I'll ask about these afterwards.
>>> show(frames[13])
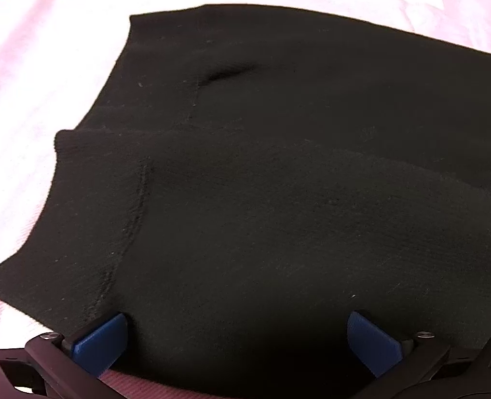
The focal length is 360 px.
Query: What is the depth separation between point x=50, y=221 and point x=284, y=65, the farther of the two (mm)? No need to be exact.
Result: ~57 mm
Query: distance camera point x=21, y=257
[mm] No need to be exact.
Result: ~156 mm
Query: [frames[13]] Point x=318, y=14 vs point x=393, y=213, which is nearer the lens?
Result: Point x=393, y=213
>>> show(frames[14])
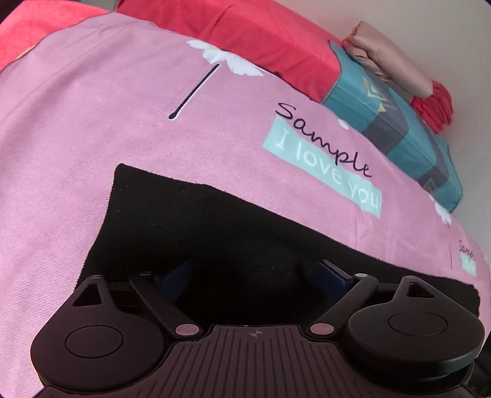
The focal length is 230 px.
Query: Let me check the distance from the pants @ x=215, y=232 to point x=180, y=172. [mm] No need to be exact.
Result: ~55 mm
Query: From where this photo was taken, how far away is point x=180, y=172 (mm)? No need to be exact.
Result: ~166 mm
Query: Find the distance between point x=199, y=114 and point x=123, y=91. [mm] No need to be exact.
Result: ~77 mm
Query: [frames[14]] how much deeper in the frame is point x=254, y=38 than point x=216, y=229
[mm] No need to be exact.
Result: ~378 mm
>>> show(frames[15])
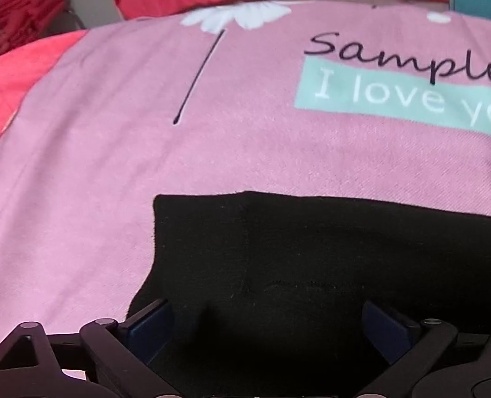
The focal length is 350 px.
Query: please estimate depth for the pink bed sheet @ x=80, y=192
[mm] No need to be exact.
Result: ~248 mm
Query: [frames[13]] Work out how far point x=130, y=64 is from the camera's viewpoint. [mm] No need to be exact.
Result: ~233 mm
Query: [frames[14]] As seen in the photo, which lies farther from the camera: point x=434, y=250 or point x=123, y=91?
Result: Point x=434, y=250
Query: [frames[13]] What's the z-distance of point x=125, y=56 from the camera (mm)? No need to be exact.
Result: ~238 mm
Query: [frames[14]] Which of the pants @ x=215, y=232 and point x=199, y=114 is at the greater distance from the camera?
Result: Point x=199, y=114
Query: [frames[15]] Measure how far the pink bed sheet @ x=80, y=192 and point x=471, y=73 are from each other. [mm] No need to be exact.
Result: ~319 mm
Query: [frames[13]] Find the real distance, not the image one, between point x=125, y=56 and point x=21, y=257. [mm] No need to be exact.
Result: ~159 mm
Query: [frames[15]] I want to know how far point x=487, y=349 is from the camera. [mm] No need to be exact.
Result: ~65 mm
